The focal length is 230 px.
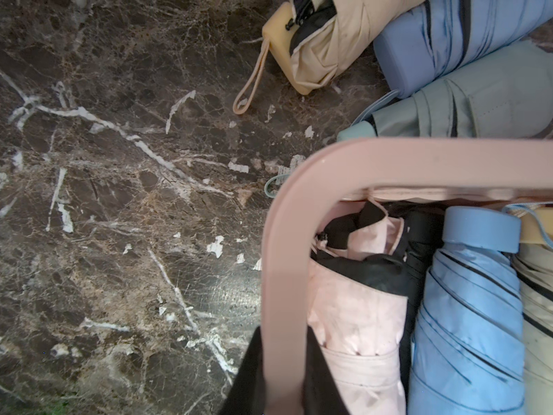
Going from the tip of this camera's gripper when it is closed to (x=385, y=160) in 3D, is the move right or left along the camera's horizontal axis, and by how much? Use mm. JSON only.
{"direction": "right", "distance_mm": 25}

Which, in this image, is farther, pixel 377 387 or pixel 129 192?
pixel 129 192

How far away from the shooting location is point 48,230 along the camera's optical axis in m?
0.217

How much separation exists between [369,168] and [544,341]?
179 mm

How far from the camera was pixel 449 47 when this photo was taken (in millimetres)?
164

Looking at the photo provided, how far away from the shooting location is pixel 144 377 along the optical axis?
226 millimetres

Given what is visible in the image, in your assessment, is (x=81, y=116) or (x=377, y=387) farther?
(x=81, y=116)

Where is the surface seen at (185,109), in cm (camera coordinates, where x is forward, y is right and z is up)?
(20.4, -7.9, 7.9)

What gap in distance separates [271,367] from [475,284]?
13.5 cm

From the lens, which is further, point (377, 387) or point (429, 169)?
point (377, 387)

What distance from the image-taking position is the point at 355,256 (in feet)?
0.479

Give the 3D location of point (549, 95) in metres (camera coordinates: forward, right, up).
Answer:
(0.157, 0.193, 0.074)

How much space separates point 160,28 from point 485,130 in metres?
0.264

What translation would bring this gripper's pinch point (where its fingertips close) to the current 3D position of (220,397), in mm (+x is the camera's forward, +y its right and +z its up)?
(130, -56, -120)

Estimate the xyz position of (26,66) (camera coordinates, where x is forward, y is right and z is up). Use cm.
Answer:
(20.5, -21.3, 11.3)

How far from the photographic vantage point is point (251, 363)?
0.240 feet

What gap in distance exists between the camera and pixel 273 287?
64mm

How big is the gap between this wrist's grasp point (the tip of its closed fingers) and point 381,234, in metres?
0.083

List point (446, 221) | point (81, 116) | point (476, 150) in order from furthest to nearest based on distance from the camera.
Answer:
point (81, 116)
point (446, 221)
point (476, 150)

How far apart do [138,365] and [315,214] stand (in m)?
0.256

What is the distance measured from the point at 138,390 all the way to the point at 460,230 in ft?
0.991

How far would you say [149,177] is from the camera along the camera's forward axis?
0.210 meters

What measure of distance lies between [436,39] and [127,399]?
0.390 m

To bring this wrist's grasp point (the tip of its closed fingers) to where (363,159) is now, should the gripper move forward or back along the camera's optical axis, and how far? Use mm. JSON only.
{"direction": "back", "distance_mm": 35}

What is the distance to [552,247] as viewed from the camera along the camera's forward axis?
0.135 meters

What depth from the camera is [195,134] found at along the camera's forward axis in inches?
8.09

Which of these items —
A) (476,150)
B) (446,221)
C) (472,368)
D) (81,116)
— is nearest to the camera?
(476,150)
